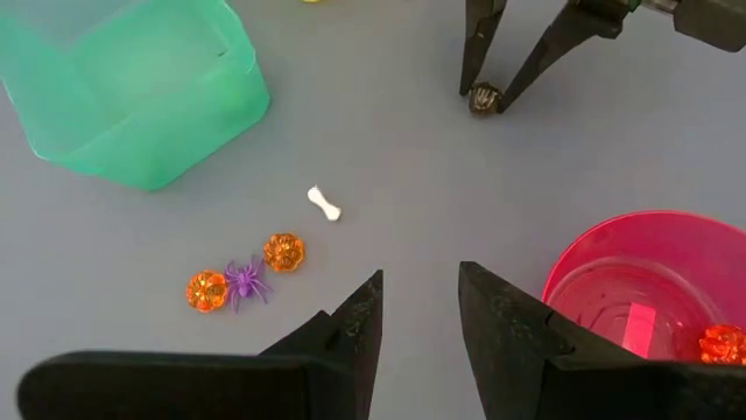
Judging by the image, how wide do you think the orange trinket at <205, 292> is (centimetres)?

Approximately 2.4 centimetres

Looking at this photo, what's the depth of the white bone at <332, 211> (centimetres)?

Approximately 23.3 centimetres

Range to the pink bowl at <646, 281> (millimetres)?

Approximately 201 millimetres

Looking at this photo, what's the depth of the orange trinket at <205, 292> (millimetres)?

Approximately 219 millimetres

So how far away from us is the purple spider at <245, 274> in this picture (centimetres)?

Approximately 22.4 centimetres

